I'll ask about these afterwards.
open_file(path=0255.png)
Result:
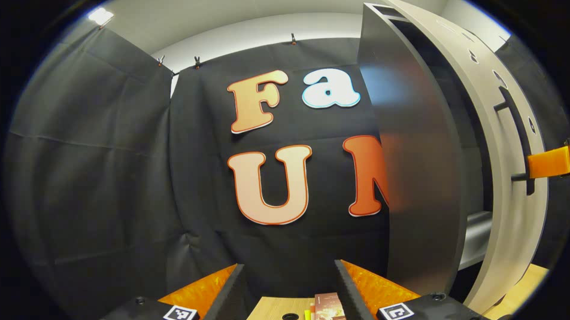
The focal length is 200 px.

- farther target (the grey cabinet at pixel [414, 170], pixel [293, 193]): pixel [293, 193]
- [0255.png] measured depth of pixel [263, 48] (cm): 86.6
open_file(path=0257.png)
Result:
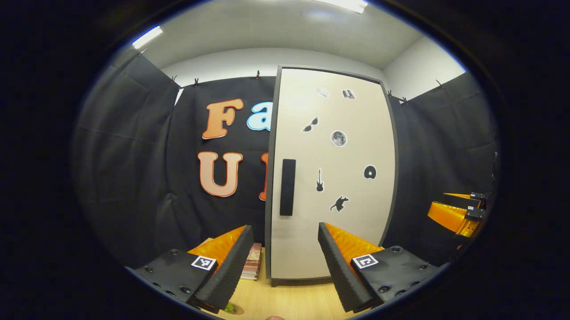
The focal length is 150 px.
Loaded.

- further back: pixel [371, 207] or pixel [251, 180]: pixel [251, 180]
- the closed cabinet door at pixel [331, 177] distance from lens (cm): 34.8
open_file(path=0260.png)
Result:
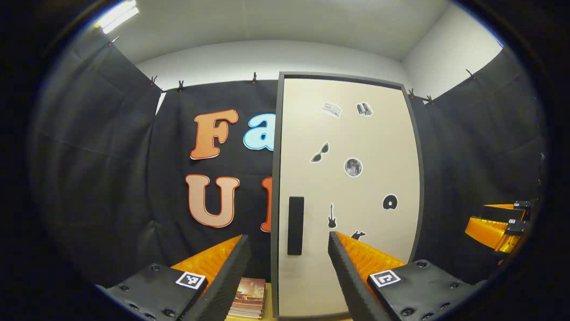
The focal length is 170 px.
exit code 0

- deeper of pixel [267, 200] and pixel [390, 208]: pixel [267, 200]
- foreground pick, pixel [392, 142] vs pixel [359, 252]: pixel [359, 252]
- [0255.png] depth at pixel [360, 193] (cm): 64.4
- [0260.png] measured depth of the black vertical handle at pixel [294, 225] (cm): 34.6
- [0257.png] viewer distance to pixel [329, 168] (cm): 35.1
